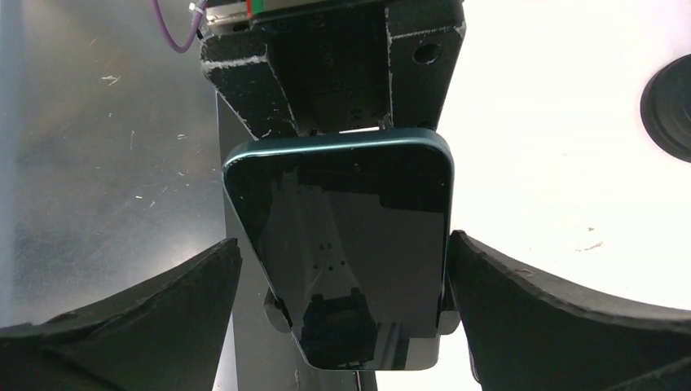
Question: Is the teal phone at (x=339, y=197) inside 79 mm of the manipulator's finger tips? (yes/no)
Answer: yes

